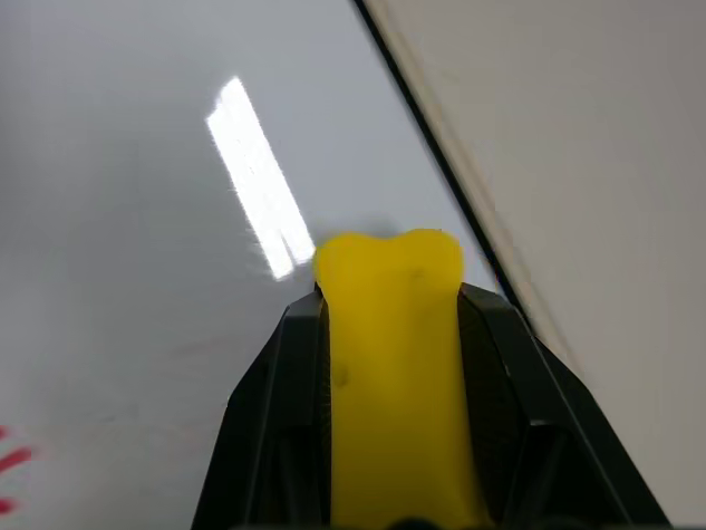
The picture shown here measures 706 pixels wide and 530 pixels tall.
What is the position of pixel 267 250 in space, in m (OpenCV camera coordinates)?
(-0.024, -0.004, 0.121)

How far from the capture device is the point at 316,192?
0.411 feet

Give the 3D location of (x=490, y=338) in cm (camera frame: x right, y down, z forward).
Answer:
(2.3, 1.2, 7.4)

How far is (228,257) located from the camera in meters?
0.118

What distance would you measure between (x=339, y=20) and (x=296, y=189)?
0.055m

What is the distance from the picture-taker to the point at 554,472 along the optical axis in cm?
6.3

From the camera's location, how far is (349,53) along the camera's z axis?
0.132 m

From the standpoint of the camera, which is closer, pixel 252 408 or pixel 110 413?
pixel 252 408

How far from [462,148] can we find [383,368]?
0.243 ft

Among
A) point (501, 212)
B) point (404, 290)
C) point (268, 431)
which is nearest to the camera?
point (268, 431)

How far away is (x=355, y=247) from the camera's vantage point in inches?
3.80

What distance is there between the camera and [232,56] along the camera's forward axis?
130 millimetres

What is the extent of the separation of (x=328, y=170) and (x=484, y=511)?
9.1 centimetres

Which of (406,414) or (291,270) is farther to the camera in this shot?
(291,270)

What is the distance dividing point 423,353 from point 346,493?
29 millimetres

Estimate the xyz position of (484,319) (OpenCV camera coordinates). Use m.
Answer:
(0.023, 0.010, 0.077)

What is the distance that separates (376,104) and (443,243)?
0.055 metres

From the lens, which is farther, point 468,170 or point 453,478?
point 468,170

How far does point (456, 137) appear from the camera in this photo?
130 mm

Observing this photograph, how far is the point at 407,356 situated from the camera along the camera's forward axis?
0.086 m

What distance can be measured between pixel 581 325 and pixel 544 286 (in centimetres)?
1.5

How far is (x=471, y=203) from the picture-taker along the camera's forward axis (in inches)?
4.95

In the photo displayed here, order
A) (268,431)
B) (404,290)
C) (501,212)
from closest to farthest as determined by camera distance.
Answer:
1. (268,431)
2. (404,290)
3. (501,212)
